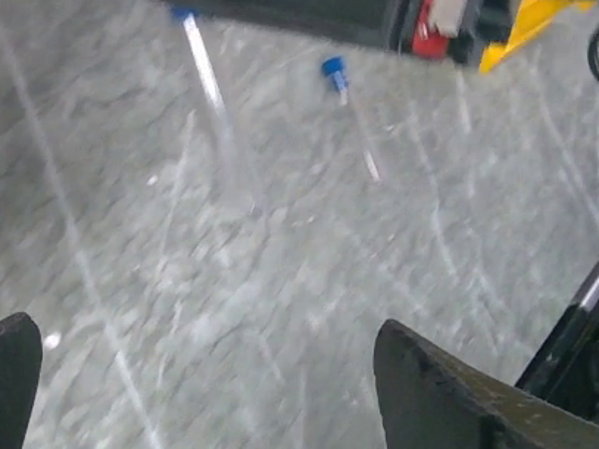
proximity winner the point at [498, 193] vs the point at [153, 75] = The point at [153, 75].
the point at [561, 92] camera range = 49.9 centimeters.
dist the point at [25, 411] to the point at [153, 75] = 24.6 centimeters.
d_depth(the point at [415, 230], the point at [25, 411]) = 27.7 centimeters.
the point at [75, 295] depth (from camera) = 30.3 centimeters.
